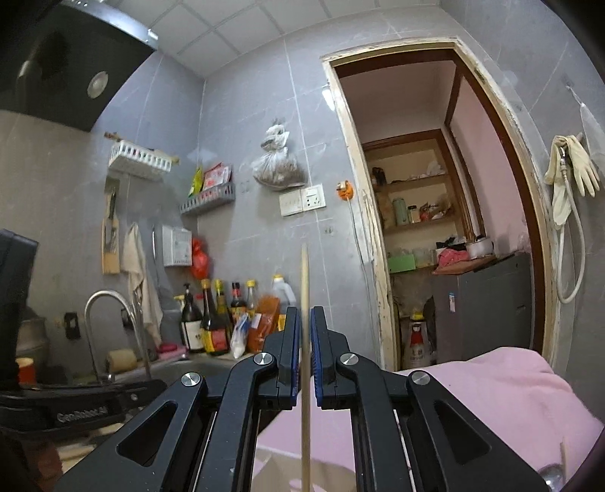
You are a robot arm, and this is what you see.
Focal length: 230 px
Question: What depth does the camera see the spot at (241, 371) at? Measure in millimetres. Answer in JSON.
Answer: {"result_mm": 69}

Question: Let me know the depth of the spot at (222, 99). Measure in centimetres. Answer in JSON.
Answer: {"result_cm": 104.7}

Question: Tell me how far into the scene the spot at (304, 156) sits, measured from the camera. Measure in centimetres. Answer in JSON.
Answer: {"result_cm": 84.1}

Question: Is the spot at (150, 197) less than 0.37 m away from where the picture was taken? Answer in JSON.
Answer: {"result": false}

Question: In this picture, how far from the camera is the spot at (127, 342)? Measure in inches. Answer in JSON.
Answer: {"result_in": 23.5}

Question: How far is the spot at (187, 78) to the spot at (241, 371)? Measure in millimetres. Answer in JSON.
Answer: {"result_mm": 1585}

